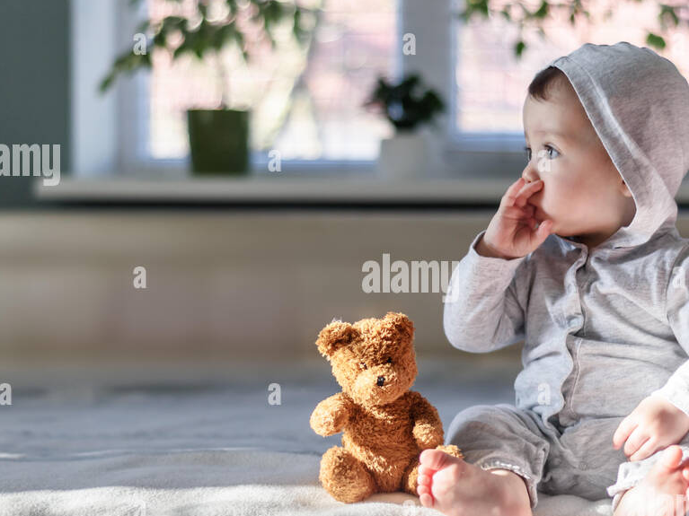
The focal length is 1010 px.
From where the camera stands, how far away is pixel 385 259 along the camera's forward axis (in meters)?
2.02

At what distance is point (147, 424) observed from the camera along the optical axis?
1.55 meters

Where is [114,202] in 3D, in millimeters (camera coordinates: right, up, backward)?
(-511, 122, -2295)

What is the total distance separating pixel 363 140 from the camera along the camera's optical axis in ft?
7.96

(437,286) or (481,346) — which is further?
(437,286)

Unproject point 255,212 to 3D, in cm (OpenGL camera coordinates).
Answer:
(-19, 10, -216)

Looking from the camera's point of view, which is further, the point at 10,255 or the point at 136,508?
the point at 10,255

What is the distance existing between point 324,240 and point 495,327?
84 centimetres

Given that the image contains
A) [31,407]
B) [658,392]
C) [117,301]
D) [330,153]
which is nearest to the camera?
[658,392]

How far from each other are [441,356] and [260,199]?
548 mm

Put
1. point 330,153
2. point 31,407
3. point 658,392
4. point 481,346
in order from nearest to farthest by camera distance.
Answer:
point 658,392 < point 481,346 < point 31,407 < point 330,153

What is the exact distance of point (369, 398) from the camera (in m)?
1.06

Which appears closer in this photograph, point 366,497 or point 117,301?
point 366,497

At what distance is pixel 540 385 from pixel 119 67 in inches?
53.5

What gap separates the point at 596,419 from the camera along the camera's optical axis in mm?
1145

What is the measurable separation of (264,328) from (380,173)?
47cm

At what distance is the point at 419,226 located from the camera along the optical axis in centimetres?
202

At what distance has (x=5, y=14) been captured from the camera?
7.53 ft

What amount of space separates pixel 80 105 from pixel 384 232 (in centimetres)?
78

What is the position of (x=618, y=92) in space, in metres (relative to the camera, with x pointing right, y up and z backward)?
(0.31, 0.18, -1.12)

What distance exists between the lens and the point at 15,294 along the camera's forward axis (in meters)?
2.08

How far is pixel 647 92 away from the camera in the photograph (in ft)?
3.71

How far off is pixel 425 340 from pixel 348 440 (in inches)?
35.8
